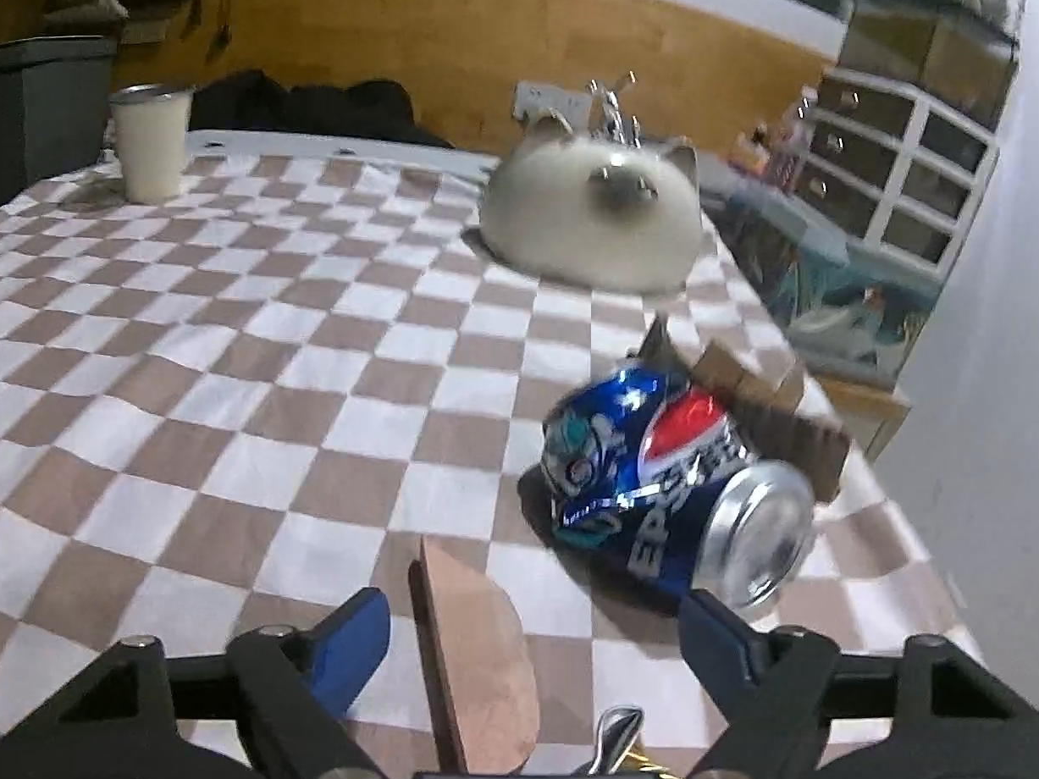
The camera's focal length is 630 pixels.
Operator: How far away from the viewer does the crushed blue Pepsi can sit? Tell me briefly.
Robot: The depth is 0.216 m.
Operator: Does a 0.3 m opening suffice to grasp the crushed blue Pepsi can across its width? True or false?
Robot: true
